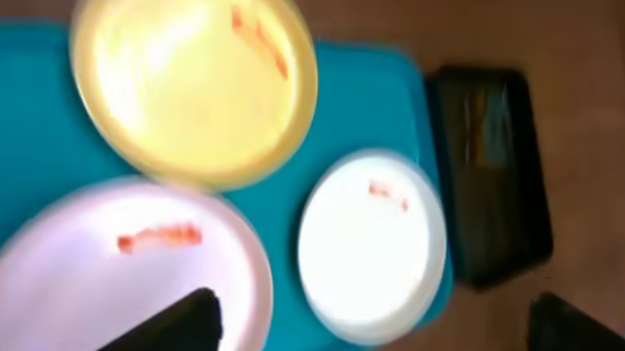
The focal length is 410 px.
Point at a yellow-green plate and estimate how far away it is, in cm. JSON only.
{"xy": [195, 62], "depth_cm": 32.9}
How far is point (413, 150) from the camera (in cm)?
47.6
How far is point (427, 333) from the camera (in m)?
0.469
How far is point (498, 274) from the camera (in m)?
0.547
